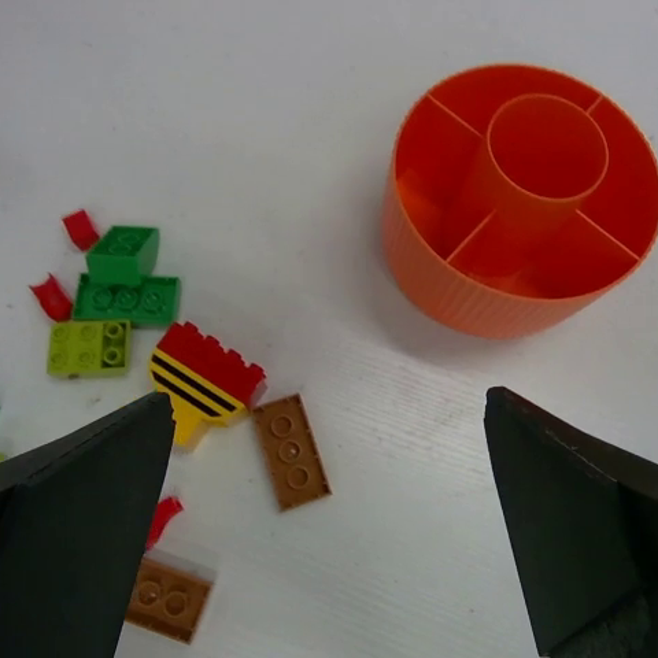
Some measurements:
> Checking alignment with the block seen at <92, 348>: does the arm go left or right?
left
> How far ahead of the fingertips, along the gripper's axis, is the block seen at <92, 348>?
about 121 millimeters
